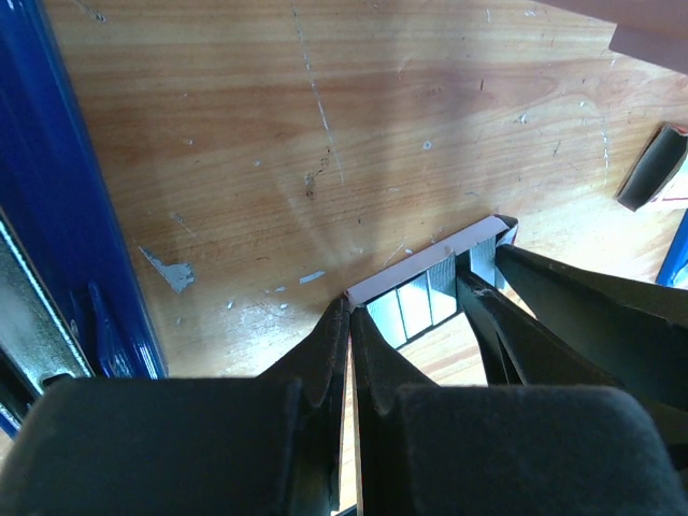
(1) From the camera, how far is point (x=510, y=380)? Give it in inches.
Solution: 5.3 in
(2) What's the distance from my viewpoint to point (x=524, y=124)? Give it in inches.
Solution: 5.6 in
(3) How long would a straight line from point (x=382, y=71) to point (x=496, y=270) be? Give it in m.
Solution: 0.100 m
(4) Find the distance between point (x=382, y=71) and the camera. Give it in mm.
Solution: 105 mm
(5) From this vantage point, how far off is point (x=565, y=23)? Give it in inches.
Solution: 4.9 in
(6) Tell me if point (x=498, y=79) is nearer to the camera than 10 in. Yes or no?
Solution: yes
